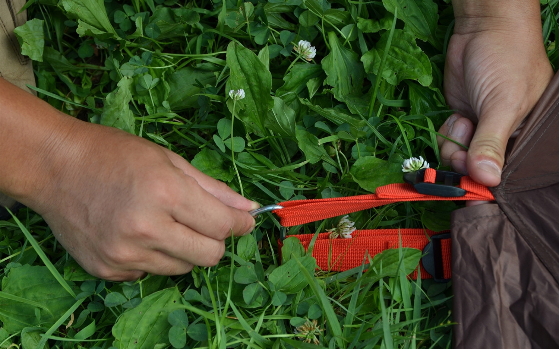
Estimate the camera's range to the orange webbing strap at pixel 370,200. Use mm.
351 mm
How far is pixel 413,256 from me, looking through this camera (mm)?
348 mm
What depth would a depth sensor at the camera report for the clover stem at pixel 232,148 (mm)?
365 mm
